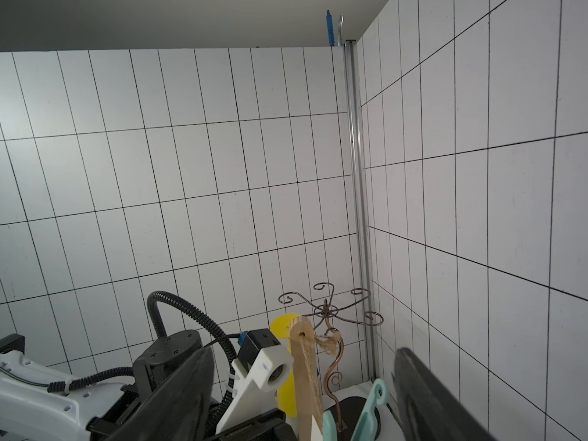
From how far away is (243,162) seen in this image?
667 millimetres

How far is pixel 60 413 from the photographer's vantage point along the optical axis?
0.295m

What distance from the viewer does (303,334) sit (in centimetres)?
27.5

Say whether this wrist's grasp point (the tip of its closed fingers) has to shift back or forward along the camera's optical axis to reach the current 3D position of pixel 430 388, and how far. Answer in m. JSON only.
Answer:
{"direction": "back", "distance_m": 0.024}

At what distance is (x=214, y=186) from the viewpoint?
0.659 metres

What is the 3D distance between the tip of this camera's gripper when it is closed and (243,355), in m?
0.176

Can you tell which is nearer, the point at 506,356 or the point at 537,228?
the point at 537,228

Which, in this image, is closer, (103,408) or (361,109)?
(103,408)

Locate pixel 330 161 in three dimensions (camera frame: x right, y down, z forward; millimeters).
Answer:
(109, -160, 716)

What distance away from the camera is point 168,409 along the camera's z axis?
65 millimetres

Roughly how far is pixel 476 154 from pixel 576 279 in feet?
0.593

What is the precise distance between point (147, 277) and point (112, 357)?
21.3cm

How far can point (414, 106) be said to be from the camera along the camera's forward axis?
1.527 ft

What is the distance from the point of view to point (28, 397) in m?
0.303

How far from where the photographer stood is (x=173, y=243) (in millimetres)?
654

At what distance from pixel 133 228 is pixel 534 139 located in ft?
2.533

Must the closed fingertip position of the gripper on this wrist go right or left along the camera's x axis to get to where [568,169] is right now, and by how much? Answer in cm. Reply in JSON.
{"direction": "right", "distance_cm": 28.1}

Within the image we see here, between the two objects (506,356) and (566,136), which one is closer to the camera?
(566,136)

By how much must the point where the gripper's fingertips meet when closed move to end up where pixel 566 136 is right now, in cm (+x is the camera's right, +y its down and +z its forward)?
(27.9, -13.2, 15.0)

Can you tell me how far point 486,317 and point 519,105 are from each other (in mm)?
283

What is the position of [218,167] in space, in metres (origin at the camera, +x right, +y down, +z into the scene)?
(-0.196, -0.130, 0.656)

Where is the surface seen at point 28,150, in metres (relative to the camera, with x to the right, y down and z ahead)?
(-0.589, -0.147, 0.572)

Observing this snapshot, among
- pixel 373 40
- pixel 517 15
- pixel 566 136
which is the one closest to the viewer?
pixel 566 136

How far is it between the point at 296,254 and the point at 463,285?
1.392ft

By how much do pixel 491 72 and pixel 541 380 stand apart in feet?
1.228

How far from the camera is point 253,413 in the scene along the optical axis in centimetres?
25.1

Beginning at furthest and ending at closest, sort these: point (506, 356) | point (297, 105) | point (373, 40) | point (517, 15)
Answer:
point (297, 105)
point (373, 40)
point (506, 356)
point (517, 15)
